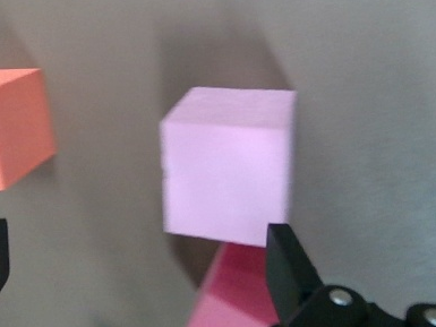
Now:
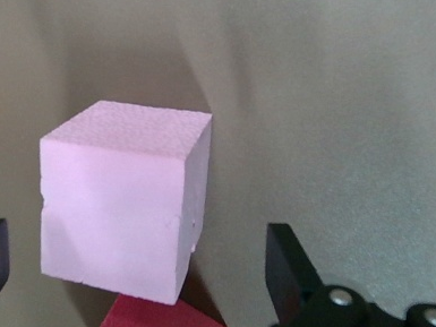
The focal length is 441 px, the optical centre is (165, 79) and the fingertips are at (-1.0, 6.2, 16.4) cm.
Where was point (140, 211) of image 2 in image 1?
[250, 174]
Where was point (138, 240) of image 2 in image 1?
[250, 197]
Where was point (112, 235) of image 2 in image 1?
[227, 196]
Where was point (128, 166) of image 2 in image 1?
[238, 138]
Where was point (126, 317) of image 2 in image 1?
[233, 266]
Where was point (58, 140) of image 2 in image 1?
[176, 122]
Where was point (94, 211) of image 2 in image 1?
[211, 176]
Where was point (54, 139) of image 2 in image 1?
[172, 121]
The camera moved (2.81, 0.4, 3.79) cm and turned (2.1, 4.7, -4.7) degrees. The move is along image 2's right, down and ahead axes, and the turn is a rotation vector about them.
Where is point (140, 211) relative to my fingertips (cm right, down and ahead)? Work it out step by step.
Match in image 1: (250, 174)
Lens distortion: small
Corrected for the turn = (250, 174) rotated by (-2.1, -4.7, 4.7) degrees = (205, 195)
Disparity in x = 205 - 140 = 65 px
Pixels from centre = 205 - 165 = 40 px
Depth = (focal length * move right - pixels from centre * move ahead) / disparity = (441 * 2.81 - 40 * 3.79) / 65 = (1239.21 - 151.6) / 65 = 1087.61 / 65 = 16.7 cm
Right of the camera = (x - centre x) * depth / focal length = (140 - 165) * 16.7 / 441 = -0.9 cm
Down from the camera = (y - centre y) * depth / focal length = (211 - 79) * 16.7 / 441 = 5.0 cm
From the fingertips = (right, down, depth) - fingertips = (-0.9, 5.0, 16.7) - (-1.0, 6.2, 16.4) = (0.1, -1.2, 0.3) cm
Between the fingers? maybe
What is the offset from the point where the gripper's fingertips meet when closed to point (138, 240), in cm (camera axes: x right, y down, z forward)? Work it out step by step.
Match in image 1: (250, 197)
Lens distortion: small
Corrected for the turn = (250, 197) rotated by (-2.1, -4.7, 4.7) degrees = (203, 218)
Disparity in x = 203 - 138 = 65 px
Pixels from centre = 203 - 165 = 38 px
Depth = (focal length * move right - pixels from centre * move ahead) / disparity = (441 * 2.81 - 38 * 3.79) / 65 = (1239.21 - 144.02) / 65 = 1095.19 / 65 = 16.8 cm
Right of the camera = (x - centre x) * depth / focal length = (138 - 165) * 16.8 / 441 = -1.0 cm
Down from the camera = (y - centre y) * depth / focal length = (240 - 79) * 16.8 / 441 = 6.1 cm
From the fingertips = (right, down, depth) - fingertips = (-1.0, 6.1, 16.8) - (-1.0, 6.2, 16.4) = (0.0, -0.1, 0.4) cm
Between the fingers? yes
